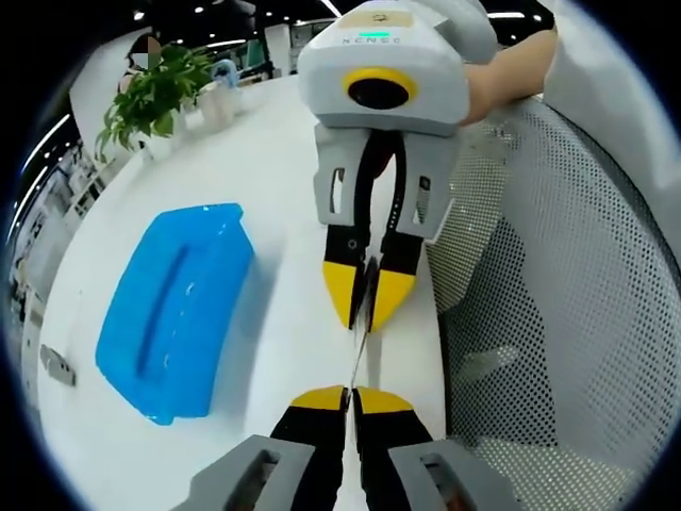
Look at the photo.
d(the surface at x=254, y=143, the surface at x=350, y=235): 35.5 centimetres.
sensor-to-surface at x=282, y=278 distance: 18.1 centimetres.
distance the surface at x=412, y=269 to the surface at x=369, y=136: 8.0 centimetres.
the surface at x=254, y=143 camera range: 33.5 centimetres.
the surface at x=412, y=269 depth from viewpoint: 12.5 centimetres.
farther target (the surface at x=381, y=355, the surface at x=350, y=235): The surface at x=381, y=355.
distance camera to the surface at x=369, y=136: 10.7 centimetres.
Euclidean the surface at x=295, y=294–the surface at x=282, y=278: 2.0 centimetres.
